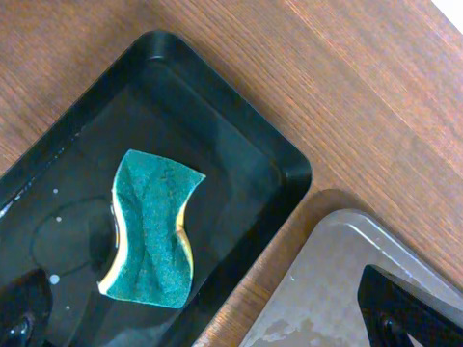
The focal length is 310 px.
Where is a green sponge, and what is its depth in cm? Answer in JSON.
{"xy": [147, 279], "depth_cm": 23.7}
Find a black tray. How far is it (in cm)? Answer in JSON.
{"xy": [160, 107], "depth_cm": 28.7}
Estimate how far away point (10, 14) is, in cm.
26.6
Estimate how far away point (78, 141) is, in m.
0.27
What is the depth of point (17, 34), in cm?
26.6
